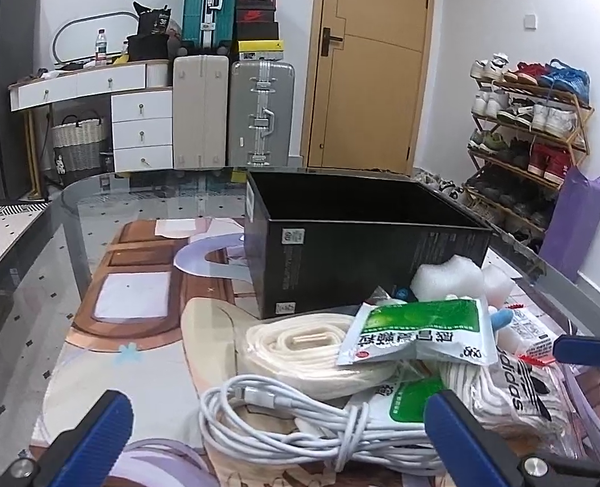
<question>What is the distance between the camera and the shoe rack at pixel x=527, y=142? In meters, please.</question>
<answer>Somewhere near 1.46 m.</answer>
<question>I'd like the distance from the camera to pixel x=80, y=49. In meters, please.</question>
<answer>I'd say 1.63 m.</answer>
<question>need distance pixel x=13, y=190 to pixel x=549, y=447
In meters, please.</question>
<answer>~2.44 m</answer>
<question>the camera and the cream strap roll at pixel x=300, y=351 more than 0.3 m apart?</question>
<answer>No</answer>
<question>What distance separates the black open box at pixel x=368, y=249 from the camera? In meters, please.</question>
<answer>Somewhere near 0.22 m.</answer>
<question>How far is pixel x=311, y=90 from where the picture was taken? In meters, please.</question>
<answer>Around 2.27 m.</answer>
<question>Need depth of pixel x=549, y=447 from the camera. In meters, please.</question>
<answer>I'd estimate 0.14 m.</answer>
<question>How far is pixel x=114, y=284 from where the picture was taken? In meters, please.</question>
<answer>0.25 m.</answer>
